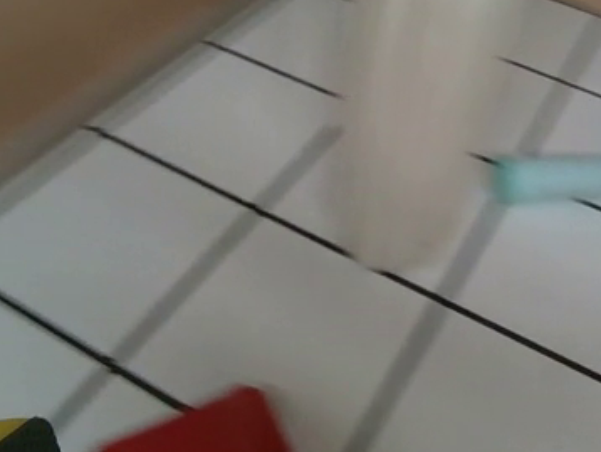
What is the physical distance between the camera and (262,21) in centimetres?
44.4

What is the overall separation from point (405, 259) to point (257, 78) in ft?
0.531

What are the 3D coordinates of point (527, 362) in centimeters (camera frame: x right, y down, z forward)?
(9.6, 5.8, 27.4)

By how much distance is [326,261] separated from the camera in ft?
1.012

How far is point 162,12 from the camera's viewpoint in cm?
47.5

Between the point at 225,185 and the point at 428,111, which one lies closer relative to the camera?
the point at 428,111

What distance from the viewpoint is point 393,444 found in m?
0.249

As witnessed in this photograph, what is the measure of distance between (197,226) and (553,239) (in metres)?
0.174

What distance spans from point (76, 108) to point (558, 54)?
0.306 m

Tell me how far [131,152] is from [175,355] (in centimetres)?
12.6

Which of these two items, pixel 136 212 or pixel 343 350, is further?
pixel 136 212

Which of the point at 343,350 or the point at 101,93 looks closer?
the point at 343,350

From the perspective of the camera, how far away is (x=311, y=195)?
33.6 centimetres

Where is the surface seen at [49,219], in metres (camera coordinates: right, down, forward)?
(-0.115, -0.003, 0.321)

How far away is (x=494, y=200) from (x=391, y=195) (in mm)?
96

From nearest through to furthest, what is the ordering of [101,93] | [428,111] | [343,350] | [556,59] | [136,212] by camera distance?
1. [428,111]
2. [343,350]
3. [136,212]
4. [101,93]
5. [556,59]

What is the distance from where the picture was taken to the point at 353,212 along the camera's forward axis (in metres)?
0.287

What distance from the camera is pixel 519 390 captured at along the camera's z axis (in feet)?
0.869

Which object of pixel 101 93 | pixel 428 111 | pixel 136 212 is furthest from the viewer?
pixel 101 93

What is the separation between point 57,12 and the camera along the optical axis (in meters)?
0.395

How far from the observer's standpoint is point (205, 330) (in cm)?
28.2

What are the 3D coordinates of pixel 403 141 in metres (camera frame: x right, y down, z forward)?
(0.038, -0.031, 0.241)

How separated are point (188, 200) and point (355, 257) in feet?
0.285
